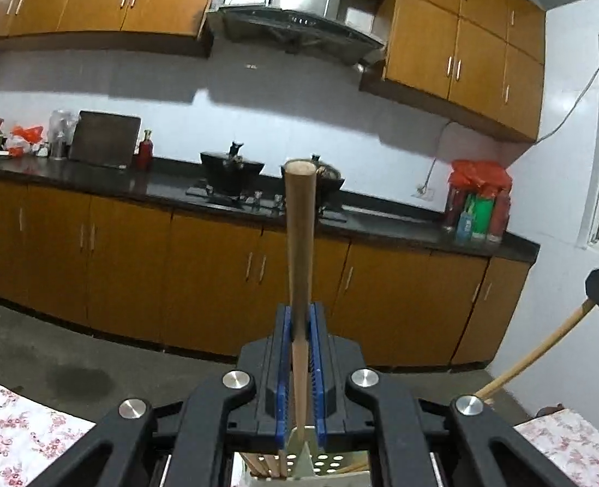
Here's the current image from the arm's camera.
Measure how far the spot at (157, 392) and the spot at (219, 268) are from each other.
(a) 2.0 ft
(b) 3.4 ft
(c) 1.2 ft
(a) 2.0 ft
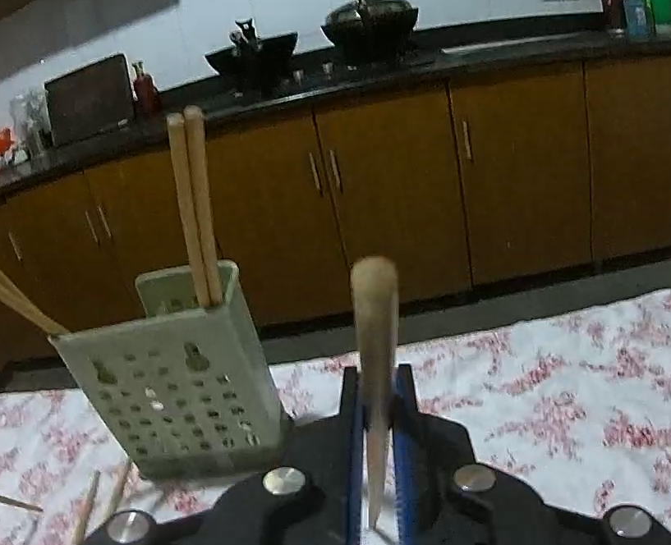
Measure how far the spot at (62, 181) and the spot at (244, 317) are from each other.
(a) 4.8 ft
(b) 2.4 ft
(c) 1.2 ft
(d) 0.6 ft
(a) 4.8 ft
